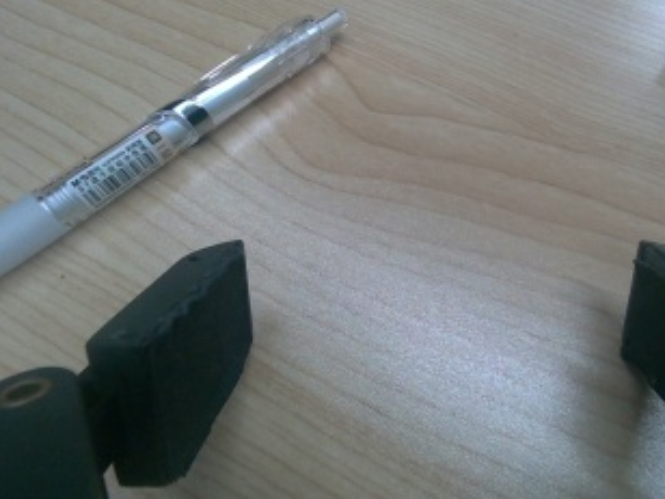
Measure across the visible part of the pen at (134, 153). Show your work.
Actual size ≈ 1.0 cm
Endpoints: (124, 138), (148, 173)
Apparent size = sqrt((148 - 124)^2 + (173 - 138)^2) = 42 px
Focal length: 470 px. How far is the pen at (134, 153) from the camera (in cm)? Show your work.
Depth = focal length * actual size / apparent size = 470 * 1.0 / 42 = 11.2 cm
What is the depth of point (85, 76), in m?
0.14
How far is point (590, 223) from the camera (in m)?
0.12
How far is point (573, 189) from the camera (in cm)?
12.0
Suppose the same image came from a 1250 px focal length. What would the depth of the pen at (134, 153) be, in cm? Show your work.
Depth = focal length * actual size / apparent size = 1250 * 1.0 / 42 = 29.8 cm
